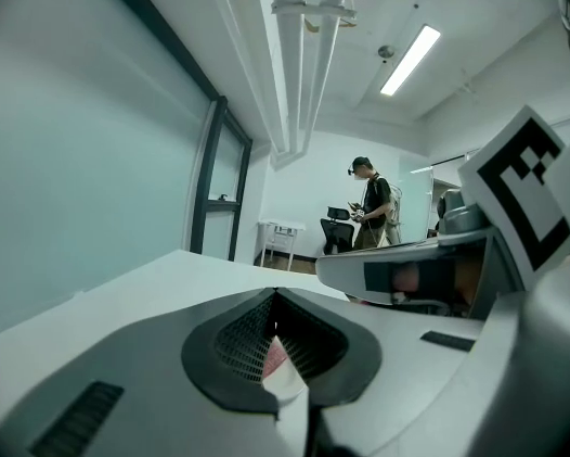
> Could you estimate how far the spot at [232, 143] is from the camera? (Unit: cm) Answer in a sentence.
The camera sees the spot at [232, 143] at a depth of 157.4 centimeters.
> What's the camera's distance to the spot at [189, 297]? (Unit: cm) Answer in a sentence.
The distance between the lens and the spot at [189, 297] is 34.0 centimeters.
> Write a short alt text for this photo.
A wide-angle view past a gripper across a white surface in a pale room, with a person standing in the background.
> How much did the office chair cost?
The photo doesn't show the chair's price, so I can't tell.
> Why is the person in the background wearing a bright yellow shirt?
The person's shirt is actually black, not bright yellow.
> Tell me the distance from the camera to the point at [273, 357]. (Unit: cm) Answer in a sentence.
The depth of the point at [273, 357] is 23.4 centimeters.
